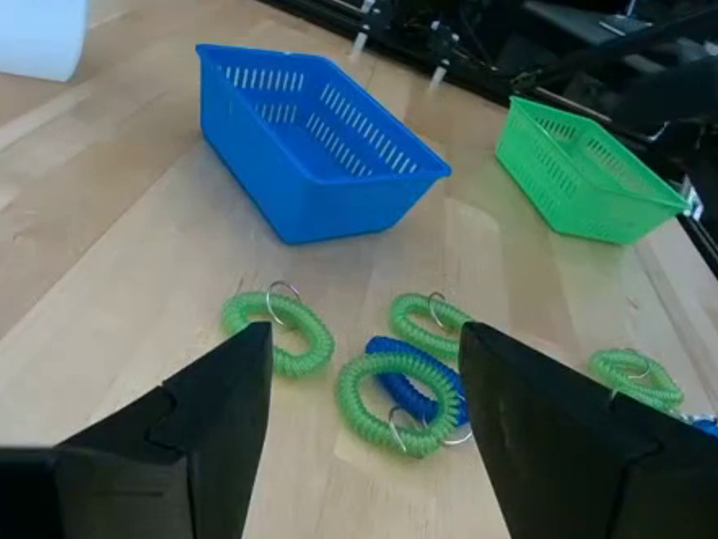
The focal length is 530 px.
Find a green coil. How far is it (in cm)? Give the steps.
Pixel: (424, 440)
Edges: (338, 381), (455, 420)
Apparent span = √((455 − 338)² + (420 − 381)²) = 123 px
Real span ≈ 6.0 cm
Depth = focal length × real span ÷ apparent span = 530 × 6.0 ÷ 123 = 25.9 cm
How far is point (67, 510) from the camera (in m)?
0.038
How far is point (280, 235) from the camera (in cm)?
32.4
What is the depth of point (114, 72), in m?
0.420
